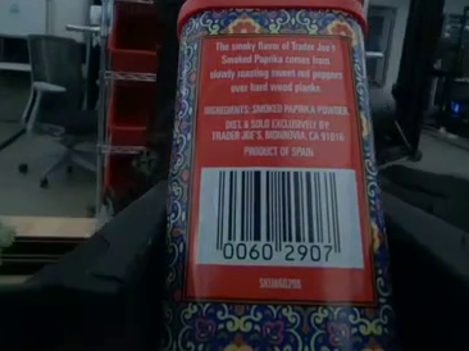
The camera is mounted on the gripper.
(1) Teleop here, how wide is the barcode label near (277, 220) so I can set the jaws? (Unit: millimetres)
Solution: Probably around 19 millimetres.
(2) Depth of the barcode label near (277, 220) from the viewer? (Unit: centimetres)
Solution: The camera is 7.9 centimetres from the barcode label near (277, 220).
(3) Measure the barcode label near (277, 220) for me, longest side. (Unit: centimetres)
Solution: It's about 3.1 centimetres long.
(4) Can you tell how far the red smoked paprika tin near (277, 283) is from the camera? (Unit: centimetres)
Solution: 7.6 centimetres, roughly.
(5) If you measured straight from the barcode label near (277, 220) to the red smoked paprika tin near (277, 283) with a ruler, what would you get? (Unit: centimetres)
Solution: approx 1.1 centimetres
